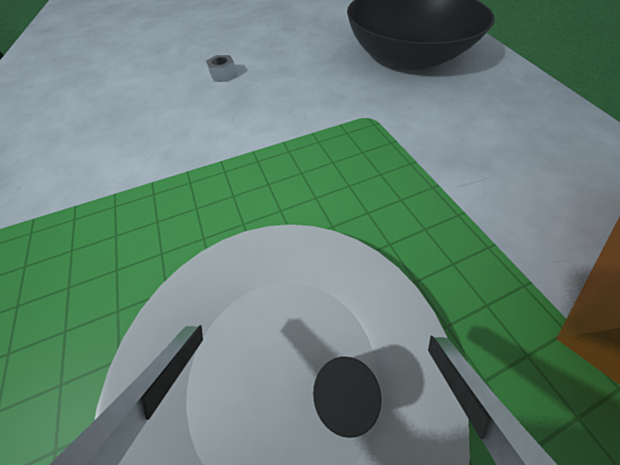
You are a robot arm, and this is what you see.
the plate seen at [277, 354] range from camera (metres): 0.149
distance from camera to the nut seen at [221, 71] (metres): 0.309
range to the cylinder seen at [347, 397] (metres): 0.102
